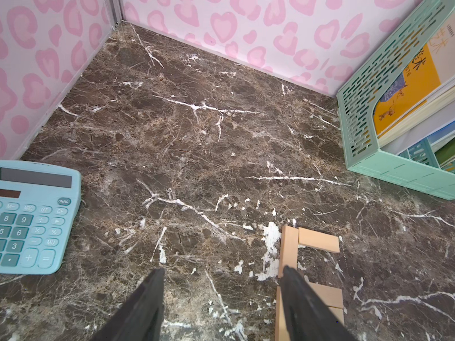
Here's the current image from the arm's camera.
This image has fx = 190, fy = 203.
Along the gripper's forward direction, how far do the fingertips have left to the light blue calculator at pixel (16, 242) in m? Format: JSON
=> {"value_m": 0.13}
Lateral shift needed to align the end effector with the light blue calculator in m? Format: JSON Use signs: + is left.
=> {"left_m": 0.29}
